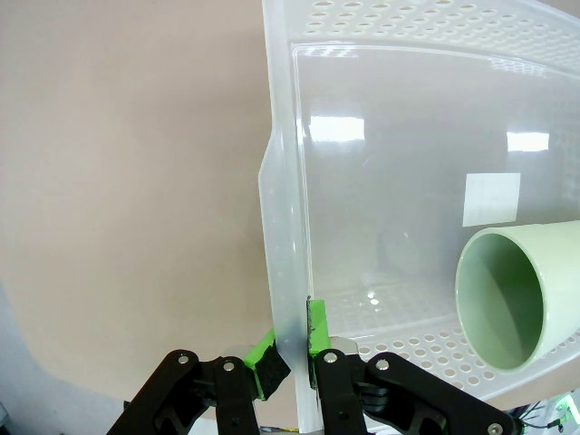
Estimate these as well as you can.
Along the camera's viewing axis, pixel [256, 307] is 26 cm out.
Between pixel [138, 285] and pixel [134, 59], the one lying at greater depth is pixel [138, 285].
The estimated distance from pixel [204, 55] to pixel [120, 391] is 38 cm.
